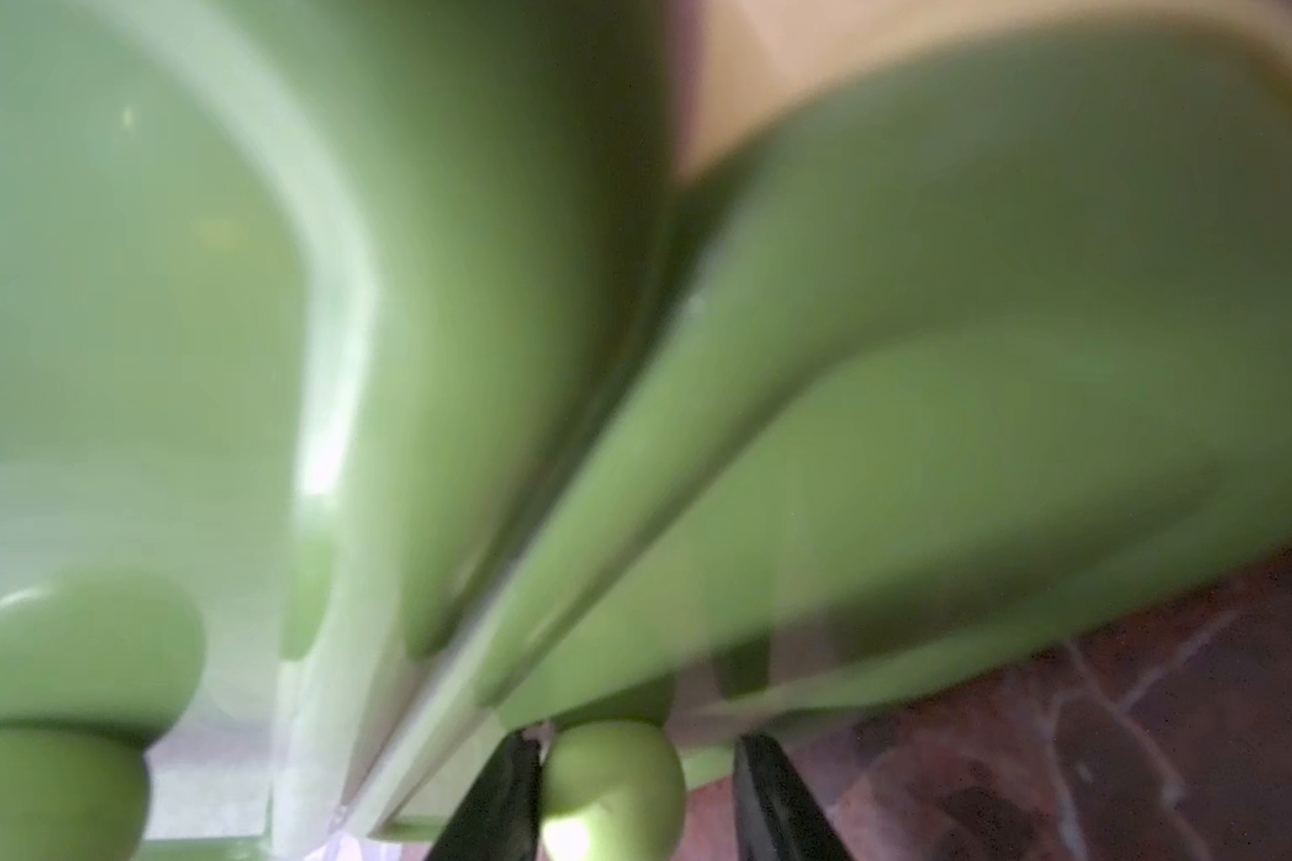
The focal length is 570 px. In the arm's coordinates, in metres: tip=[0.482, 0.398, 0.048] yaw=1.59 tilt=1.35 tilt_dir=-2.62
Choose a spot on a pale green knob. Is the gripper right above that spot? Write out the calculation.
Pale green knob: pixel (611, 773)
Where the gripper would land: (637, 756)
Gap right in the picture ≈ 0.008 m (measured in the arm's xy plane; from this camera angle, the point appears left of the landing spot)
Gap up in the picture ≈ -0.003 m
Picture right, in the arm's axes = (cos(yaw), sin(yaw)) = (cos(1.59), sin(1.59)) = (-0.019, 1.000)
Picture up, in the arm's axes = (-sin(yaw), cos(yaw)) = (-1.000, -0.019)
Move = gap right · picture right + gap up · picture up = 0.008 · (-0.019, 1.000) + (-0.003) · (-1.000, -0.019) = (0.003, 0.008) m
New position = tip + move = (0.482, 0.398) + (0.003, 0.008) = (0.485, 0.406) m
Distance to move = √(0.003² + 0.008²) = 0.009 m
Lined up (within 0.02 m)? 0.009 < 0.02, so yes
